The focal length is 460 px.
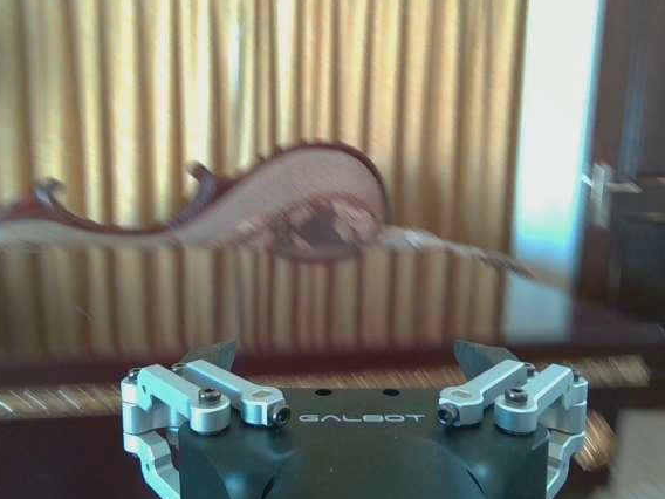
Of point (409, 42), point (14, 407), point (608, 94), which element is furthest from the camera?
point (409, 42)

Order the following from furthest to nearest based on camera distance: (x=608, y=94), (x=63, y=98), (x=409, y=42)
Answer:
(x=409, y=42) → (x=63, y=98) → (x=608, y=94)

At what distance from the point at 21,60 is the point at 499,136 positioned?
251.3 cm

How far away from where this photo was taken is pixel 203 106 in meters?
2.275

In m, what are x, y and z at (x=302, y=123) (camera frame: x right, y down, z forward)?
(-0.161, -0.680, 2.457)

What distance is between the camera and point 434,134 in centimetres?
261.3

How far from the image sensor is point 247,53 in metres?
2.297

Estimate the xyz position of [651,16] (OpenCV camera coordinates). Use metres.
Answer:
(1.174, -0.857, 1.680)

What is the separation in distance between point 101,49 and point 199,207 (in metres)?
1.025

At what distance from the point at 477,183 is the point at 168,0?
1918mm

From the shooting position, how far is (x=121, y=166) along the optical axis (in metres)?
2.263

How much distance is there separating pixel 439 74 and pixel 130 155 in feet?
5.652

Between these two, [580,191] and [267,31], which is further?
[267,31]

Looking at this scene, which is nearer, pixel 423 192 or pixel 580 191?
pixel 580 191

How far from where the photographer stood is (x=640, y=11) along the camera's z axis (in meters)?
1.680

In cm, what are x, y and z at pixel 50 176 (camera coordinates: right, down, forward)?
(-138.1, -36.0, 219.9)

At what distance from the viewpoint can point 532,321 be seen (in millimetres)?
433

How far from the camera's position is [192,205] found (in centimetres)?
186.0

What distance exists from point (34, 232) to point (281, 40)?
149.5cm

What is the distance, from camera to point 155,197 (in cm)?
232.6

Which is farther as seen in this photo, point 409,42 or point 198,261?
point 409,42

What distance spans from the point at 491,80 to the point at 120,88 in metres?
2.003

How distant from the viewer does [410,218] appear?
104.03 inches
